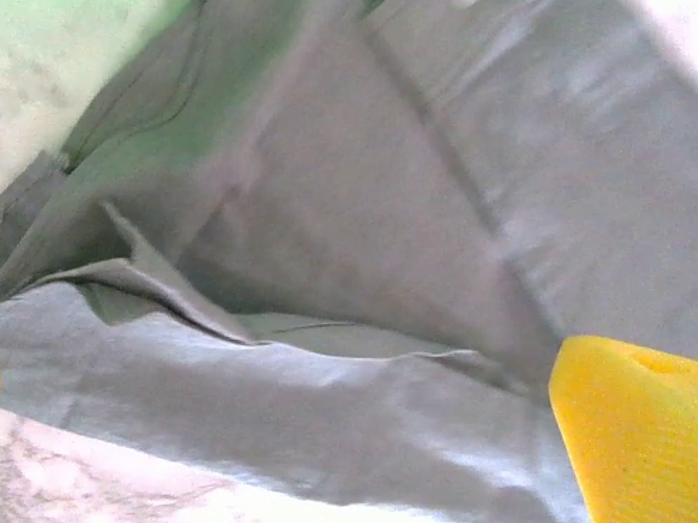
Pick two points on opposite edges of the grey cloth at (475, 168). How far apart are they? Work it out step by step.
True size ≈ 31.3 cm
Opposite edges: (199, 464), (624, 10)
Size in pixels = √((624 - 199)² + (464 - 10)²) = 622 px
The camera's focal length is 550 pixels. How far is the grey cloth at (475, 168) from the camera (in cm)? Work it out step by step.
Distance from the camera = focal length · true size / size in pixels = 550 · 31.3 / 622 = 27.7 cm
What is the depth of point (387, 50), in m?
0.250
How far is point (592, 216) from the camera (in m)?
0.319
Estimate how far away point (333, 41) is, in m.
0.241
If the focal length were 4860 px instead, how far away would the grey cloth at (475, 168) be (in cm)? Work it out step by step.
Distance from the camera = focal length · true size / size in pixels = 4860 · 31.3 / 622 = 244.6 cm
